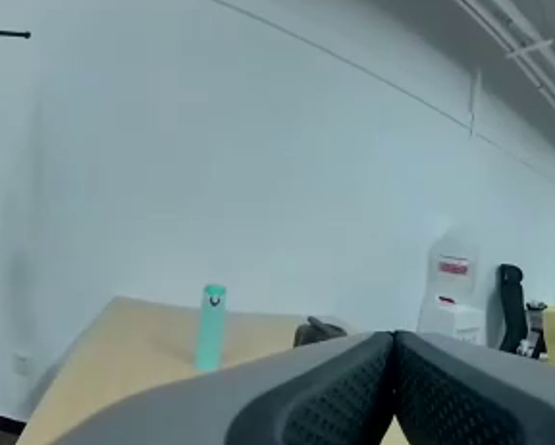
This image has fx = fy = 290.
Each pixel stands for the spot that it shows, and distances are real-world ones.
The distance of the point at (226, 239) from the point at (264, 6) is about 1.3 m.
From where the picture was taken, the point at (390, 210) is about 1.7 m away.
The point at (220, 133) is at a depth of 1.4 m.
Seen from the camera, the point at (424, 309) lies at a depth of 1.7 m.
In the depth comparison of the point at (399, 251) and the point at (226, 239), the closer one is the point at (226, 239).
The distance from the camera to the point at (293, 284) is 1.5 m.
The real-world distance between the point at (220, 133) and the point at (293, 284) is approximately 0.8 m.
